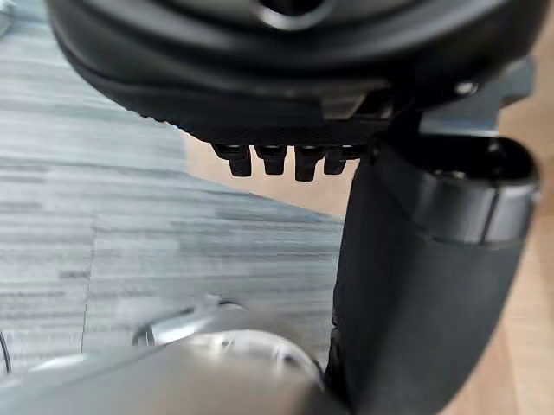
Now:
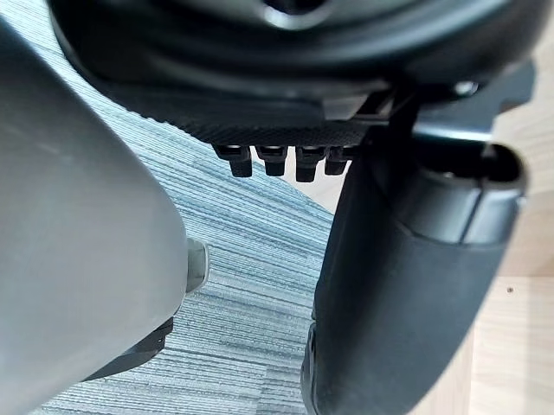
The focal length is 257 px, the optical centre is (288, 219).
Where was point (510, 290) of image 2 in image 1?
hidden
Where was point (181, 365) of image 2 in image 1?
hidden
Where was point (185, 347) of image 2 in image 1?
hidden
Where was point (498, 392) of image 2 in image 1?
[523, 324]
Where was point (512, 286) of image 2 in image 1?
hidden
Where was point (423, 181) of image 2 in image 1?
on the gripper
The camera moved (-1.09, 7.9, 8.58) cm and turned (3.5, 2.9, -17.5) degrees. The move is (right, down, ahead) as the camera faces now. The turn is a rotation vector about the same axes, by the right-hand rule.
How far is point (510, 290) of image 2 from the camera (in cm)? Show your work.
Same point in image 1: hidden, so can't triangulate
Estimated depth ≈ 56.5 cm
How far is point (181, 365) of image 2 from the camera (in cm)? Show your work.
Same point in image 1: hidden, so can't triangulate
Estimated depth ≈ 42.9 cm
